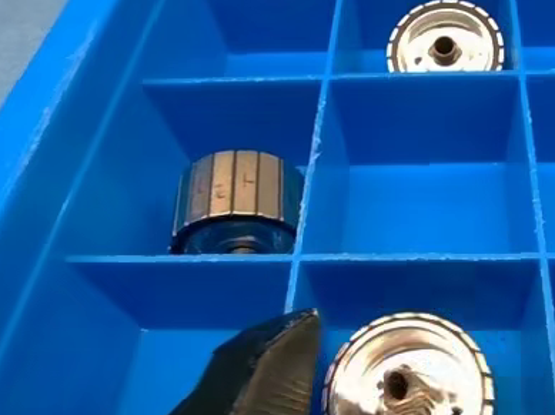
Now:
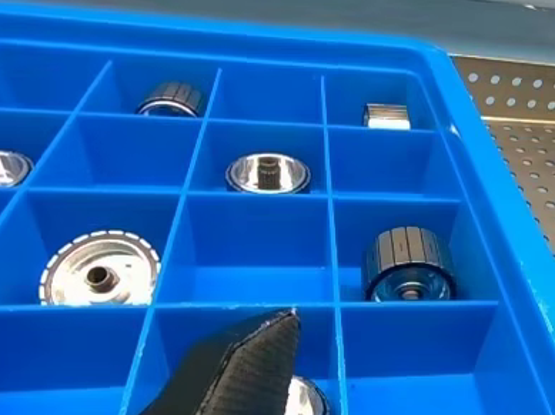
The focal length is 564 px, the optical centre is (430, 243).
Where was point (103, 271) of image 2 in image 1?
[449, 42]
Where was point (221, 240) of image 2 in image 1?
[537, 13]
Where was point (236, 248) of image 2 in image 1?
[550, 23]
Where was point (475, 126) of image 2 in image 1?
out of view
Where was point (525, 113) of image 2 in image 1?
out of view
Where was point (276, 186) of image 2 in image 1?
out of view
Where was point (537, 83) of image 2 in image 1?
out of view
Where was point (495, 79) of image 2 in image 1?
out of view
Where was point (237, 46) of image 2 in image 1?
out of view
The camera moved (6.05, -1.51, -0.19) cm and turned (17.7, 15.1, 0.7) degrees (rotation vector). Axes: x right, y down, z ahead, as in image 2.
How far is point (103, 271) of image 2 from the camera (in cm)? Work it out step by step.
Same point in image 1: (449, 42)
Lens distortion: small
With the camera's turn undone = (449, 42) rotated by (-17.7, -15.1, -0.7) degrees = (299, 223)
Shift in x = 299 − 103 = 196 px
Pixels from centre = 299 − 430 = -131 px
Depth = (focal length × move right − pixels from centre × move ahead) / shift = (564 × 6.05 − (-131) × (-0.19)) / 196 = (3412.2 − 24.89) / 196 = 3387.31 / 196 = 17.3 cm
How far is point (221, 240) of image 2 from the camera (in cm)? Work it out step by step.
Same point in image 1: (537, 13)
Lens distortion: small
With the camera's turn undone = (537, 13) rotated by (-17.7, -15.1, -0.7) degrees = (382, 201)
Shift in x = 382 − 221 = 161 px
Pixels from centre = 382 − 430 = -48 px
Depth = (focal length × move right − pixels from centre × move ahead) / shift = (564 × 6.05 − (-48) × (-0.19)) / 161 = (3412.2 − 9.12) / 161 = 3403.08 / 161 = 21.1 cm
